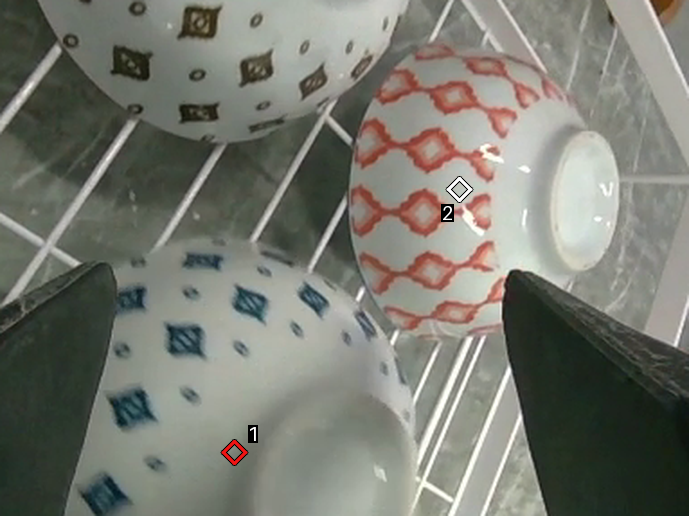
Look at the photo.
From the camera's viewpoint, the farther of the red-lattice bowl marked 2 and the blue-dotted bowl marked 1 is the red-lattice bowl.
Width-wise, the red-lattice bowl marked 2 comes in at 0.10 meters.
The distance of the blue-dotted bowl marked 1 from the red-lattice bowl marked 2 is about 0.12 meters.
